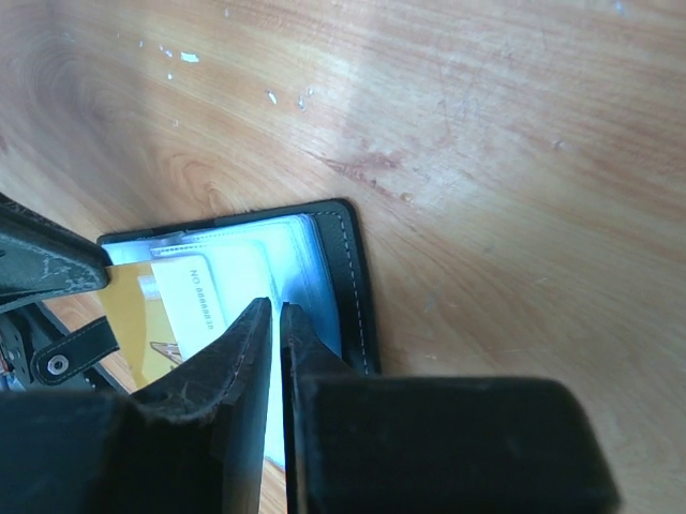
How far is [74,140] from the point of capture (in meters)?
0.208

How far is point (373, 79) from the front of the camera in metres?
0.114

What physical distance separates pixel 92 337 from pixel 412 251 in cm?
18.3

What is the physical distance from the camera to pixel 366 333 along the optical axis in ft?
0.448

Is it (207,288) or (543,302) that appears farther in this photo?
(207,288)

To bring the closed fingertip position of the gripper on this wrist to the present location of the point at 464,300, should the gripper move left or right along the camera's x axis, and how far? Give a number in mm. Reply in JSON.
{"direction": "right", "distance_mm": 52}

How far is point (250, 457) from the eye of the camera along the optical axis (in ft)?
0.335

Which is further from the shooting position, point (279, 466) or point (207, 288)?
point (279, 466)

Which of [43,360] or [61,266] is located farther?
[43,360]

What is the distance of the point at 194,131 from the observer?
15.7 cm

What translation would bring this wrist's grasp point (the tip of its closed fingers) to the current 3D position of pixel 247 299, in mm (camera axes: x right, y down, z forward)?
(-12, -2, 11)

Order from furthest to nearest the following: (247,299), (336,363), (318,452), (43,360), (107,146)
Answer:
(43,360), (107,146), (247,299), (336,363), (318,452)

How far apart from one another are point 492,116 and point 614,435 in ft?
0.254

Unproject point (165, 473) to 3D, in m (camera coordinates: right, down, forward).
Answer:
(-0.019, 0.023, 0.047)

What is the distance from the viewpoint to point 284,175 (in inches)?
5.52

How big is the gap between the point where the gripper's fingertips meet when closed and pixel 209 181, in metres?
0.053

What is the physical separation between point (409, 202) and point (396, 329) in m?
0.039

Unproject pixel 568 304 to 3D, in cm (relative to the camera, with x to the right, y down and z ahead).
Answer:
(4.9, 1.0, 10.7)

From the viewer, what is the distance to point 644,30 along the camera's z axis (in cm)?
8.4

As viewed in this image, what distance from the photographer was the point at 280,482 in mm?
203

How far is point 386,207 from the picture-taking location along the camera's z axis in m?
0.124

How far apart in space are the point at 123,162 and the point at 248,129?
0.263 feet

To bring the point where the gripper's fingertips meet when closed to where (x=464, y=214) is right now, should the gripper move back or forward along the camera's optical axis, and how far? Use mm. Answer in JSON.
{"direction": "back", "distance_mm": 35}

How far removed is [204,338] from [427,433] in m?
0.158

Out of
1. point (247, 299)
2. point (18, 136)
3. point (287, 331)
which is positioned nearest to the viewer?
point (287, 331)

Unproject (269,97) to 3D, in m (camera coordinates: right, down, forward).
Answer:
(-0.022, -0.047, 0.134)

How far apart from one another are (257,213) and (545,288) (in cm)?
8.7
